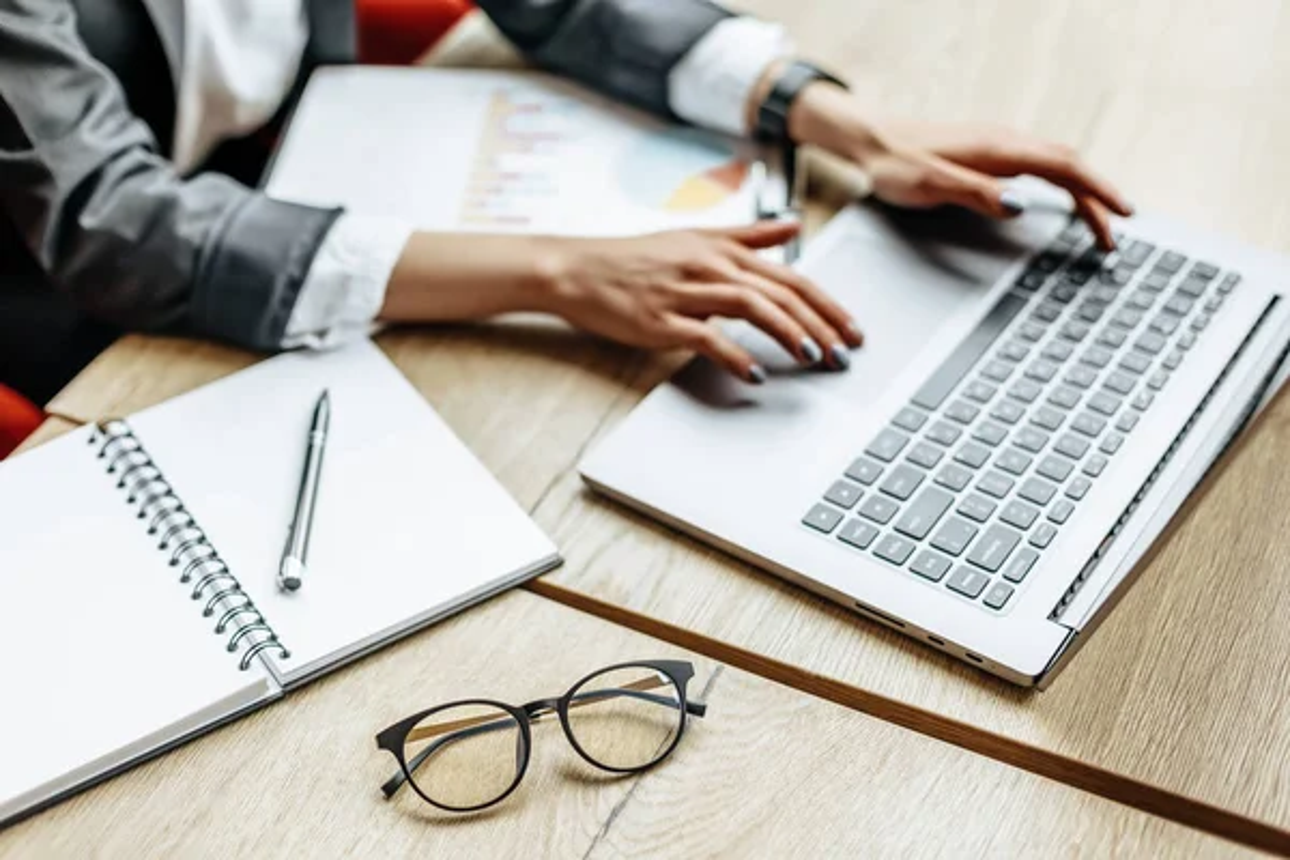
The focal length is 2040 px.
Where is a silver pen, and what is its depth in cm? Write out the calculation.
Pixel: (306, 502)
Opposite edges: (289, 590), (325, 392)
Apparent size = √((325 − 289)² + (590 − 392)²) = 201 px
Actual size ≈ 9.1 cm
Distance = focal length × actual size / apparent size = 2040 × 9.1 / 201 = 92.4 cm
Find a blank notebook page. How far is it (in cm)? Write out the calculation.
Pixel: (366, 497)
Opposite edges: (155, 407), (504, 583)
Apparent size = √((504 − 155)² + (583 − 407)²) = 391 px
Actual size ≈ 18.3 cm
Distance = focal length × actual size / apparent size = 2040 × 18.3 / 391 = 95.5 cm
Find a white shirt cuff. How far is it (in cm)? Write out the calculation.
Pixel: (347, 282)
Opposite edges: (306, 345), (388, 218)
Apparent size = √((388 − 306)² + (345 − 218)²) = 151 px
Actual size ≈ 7.7 cm
Distance = focal length × actual size / apparent size = 2040 × 7.7 / 151 = 104.0 cm
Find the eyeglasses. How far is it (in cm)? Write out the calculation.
Pixel: (502, 734)
Opposite edges: (381, 790), (704, 704)
Apparent size = √((704 − 381)² + (790 − 704)²) = 334 px
Actual size ≈ 14.2 cm
Distance = focal length × actual size / apparent size = 2040 × 14.2 / 334 = 86.7 cm
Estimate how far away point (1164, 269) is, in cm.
104.1
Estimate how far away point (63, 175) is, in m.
1.035
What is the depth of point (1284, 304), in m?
1.015
